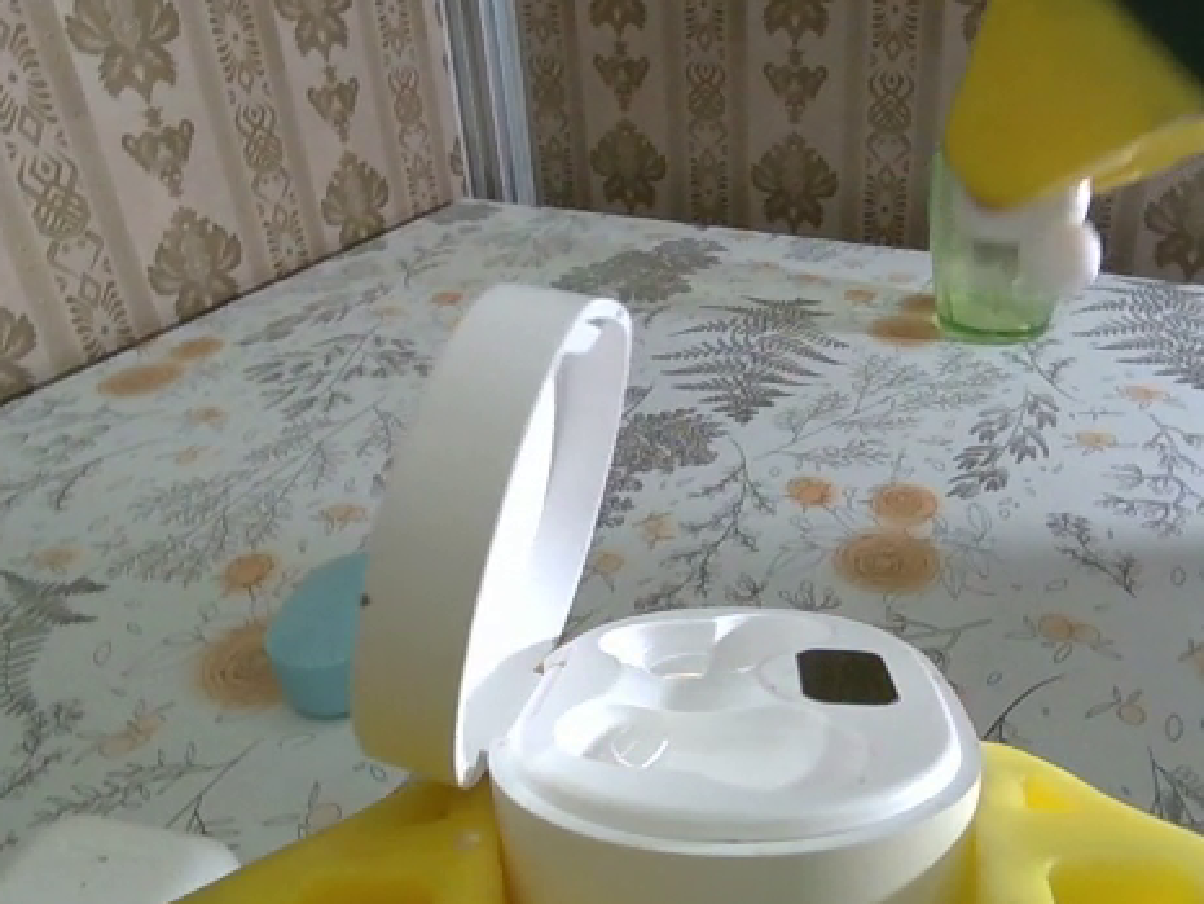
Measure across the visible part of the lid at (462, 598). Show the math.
True size ≈ 3.7 cm
Opposite edges: (410, 774), (555, 290)
Size in pixels = √((555 − 410)² + (774 − 290)²) = 505 px
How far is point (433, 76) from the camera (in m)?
0.78
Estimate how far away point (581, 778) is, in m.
0.07
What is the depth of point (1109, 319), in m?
0.57
